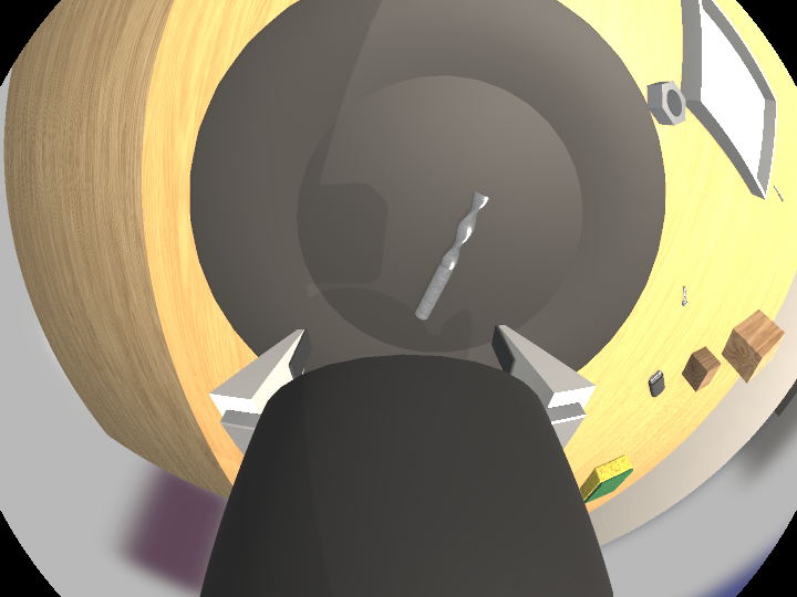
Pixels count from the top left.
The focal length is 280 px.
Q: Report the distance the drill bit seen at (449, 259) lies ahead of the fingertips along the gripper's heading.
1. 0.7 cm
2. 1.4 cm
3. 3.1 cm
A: 3. 3.1 cm
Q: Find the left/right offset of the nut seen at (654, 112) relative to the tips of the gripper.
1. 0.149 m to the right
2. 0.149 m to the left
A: 1. 0.149 m to the right
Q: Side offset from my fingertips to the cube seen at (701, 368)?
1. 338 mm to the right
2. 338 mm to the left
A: 1. 338 mm to the right
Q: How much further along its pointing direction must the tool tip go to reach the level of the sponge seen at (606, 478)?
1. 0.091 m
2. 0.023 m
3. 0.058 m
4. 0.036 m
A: 2. 0.023 m
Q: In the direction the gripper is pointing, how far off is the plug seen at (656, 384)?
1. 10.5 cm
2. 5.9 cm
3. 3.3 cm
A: 3. 3.3 cm
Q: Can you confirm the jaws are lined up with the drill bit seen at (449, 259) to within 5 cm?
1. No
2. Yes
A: 2. Yes
